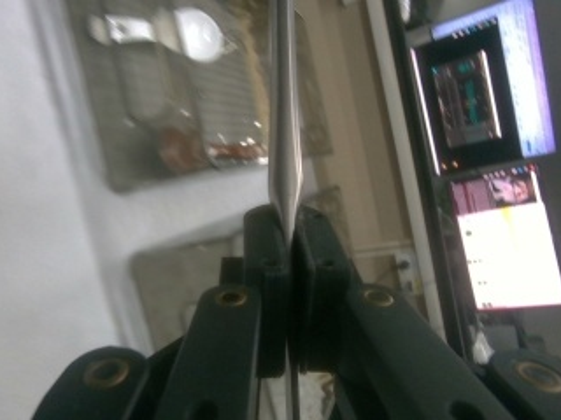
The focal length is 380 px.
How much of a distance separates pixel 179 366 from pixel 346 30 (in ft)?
5.840

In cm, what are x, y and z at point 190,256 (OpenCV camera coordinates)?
(-5.7, 2.9, 23.6)

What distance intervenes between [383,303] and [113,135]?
0.211m

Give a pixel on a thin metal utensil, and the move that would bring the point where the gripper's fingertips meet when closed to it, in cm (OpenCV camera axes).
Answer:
[284, 132], offset (0.2, -2.6, -1.6)

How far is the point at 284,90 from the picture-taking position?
9.6 centimetres

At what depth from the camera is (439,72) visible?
1.896 meters

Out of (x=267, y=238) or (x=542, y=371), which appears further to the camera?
(x=267, y=238)

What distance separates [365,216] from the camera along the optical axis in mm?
1579

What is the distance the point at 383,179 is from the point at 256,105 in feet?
3.920

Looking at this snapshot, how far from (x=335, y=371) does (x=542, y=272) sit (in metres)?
2.189

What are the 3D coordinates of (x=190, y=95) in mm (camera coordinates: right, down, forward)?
(-77, -98, 321)

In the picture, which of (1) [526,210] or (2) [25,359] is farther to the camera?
(1) [526,210]

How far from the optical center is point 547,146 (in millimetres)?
2944

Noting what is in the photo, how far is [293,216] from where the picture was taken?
0.094 metres

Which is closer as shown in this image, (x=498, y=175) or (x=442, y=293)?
(x=442, y=293)

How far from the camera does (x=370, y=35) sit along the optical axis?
1.586 meters

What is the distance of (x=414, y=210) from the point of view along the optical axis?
148.1cm

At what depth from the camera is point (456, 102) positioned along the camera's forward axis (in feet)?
6.233
